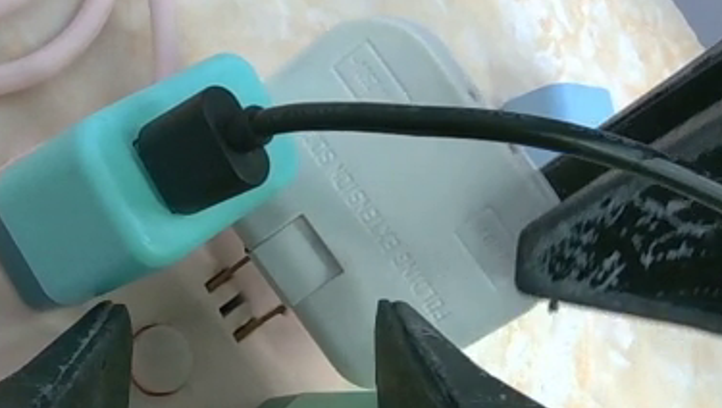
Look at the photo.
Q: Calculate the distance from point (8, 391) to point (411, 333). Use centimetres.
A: approx. 5.9 cm
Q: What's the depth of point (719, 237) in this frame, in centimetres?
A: approx. 13.8 cm
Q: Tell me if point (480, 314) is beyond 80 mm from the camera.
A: yes
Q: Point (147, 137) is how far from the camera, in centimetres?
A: approx. 12.0 cm
